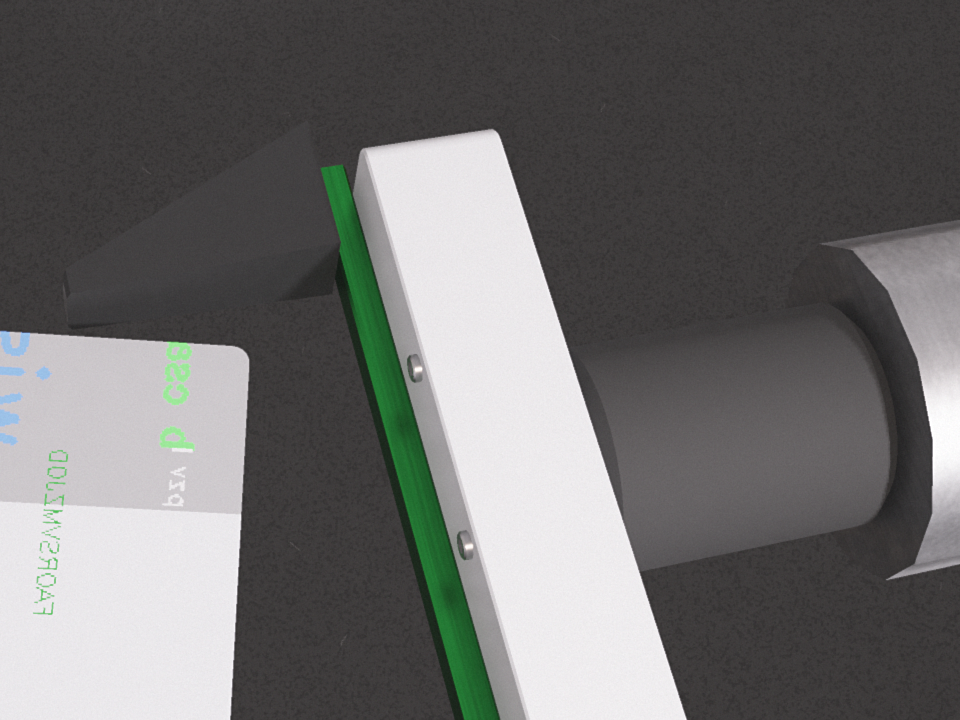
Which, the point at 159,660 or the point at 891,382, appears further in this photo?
the point at 891,382

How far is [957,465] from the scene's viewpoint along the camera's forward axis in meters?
0.365

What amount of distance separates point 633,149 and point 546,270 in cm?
12.6

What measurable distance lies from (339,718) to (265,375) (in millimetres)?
260

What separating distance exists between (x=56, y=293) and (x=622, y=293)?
1.333ft

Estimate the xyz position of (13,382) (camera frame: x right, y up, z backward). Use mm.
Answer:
(-83, -4, -370)

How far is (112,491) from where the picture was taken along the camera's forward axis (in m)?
0.363

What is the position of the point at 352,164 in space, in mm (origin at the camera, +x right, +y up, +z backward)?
(-95, 145, -1553)

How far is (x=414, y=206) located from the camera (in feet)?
1.226

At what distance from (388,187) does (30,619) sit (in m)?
0.098

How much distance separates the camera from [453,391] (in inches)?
14.08

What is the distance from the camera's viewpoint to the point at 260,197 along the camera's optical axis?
38.5cm

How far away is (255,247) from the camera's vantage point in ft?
1.246

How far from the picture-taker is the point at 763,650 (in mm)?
1360

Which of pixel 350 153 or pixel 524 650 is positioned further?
pixel 350 153

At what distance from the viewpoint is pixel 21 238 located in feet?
4.994

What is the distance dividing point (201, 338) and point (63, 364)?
3.653 ft

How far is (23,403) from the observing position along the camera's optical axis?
14.50 inches

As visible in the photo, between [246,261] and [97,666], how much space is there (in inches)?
3.09

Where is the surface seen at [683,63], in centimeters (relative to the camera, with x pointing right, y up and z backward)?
(15.6, 22.7, -159.9)

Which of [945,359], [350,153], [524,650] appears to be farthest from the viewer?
[350,153]

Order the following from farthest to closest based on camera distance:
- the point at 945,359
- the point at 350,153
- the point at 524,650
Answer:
1. the point at 350,153
2. the point at 945,359
3. the point at 524,650
